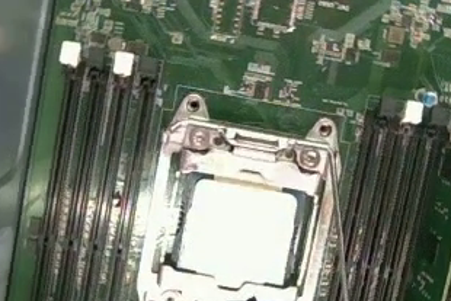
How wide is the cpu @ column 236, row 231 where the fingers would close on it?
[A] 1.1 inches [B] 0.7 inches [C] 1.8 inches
[C]
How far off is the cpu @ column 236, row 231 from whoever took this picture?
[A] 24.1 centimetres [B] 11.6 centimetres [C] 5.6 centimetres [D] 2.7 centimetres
[A]
